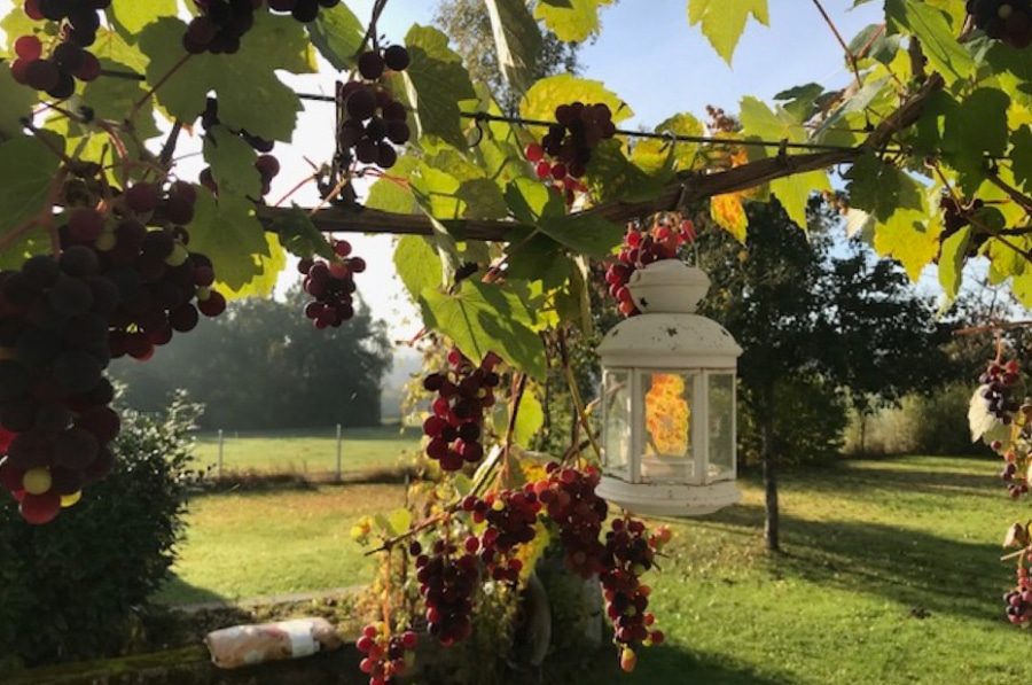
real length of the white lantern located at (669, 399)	23 cm
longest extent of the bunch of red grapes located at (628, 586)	14 cm
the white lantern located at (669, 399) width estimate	12 cm
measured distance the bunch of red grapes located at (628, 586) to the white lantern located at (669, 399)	17 cm
